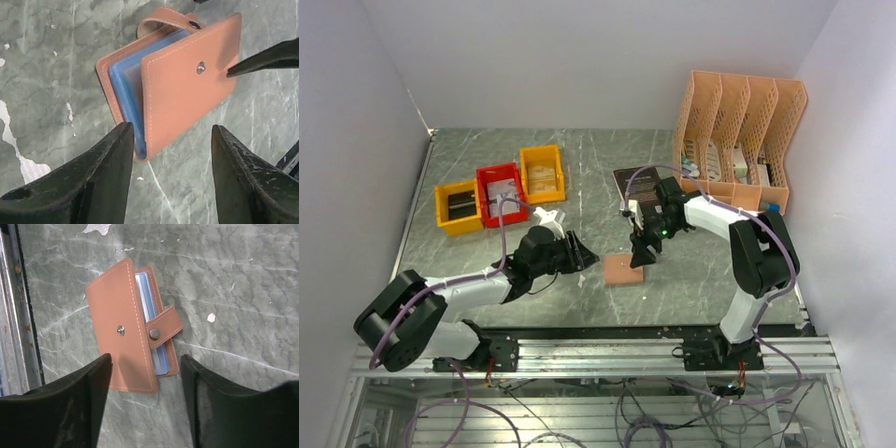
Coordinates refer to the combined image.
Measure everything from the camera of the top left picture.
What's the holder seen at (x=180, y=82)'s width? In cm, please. Probably around 8.2 centimeters.
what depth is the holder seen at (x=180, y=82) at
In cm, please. Depth: 22.2 centimeters.
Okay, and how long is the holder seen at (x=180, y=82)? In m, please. My estimate is 0.115 meters.
